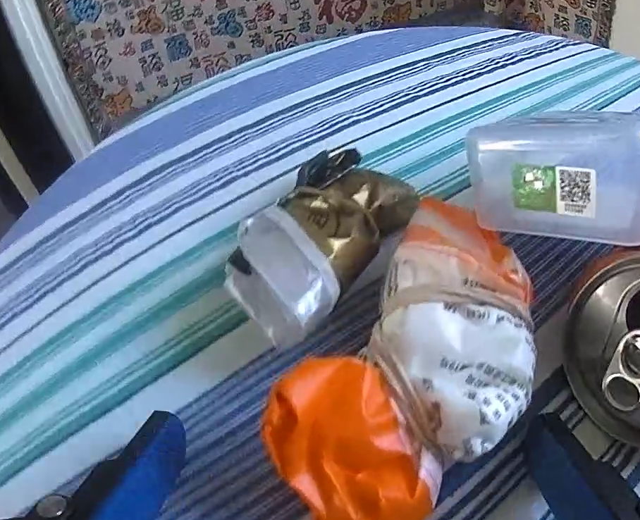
> distance camera the spot at (x=209, y=82)
279 mm
> Give me the range from the camera to the spot at (x=236, y=267).
123 mm
> Tell me whether the spot at (x=330, y=335) is closer to the camera than the spot at (x=596, y=174). Return a boolean.
false
> Along the viewing direction, how far away is the spot at (x=31, y=382)?
132 mm
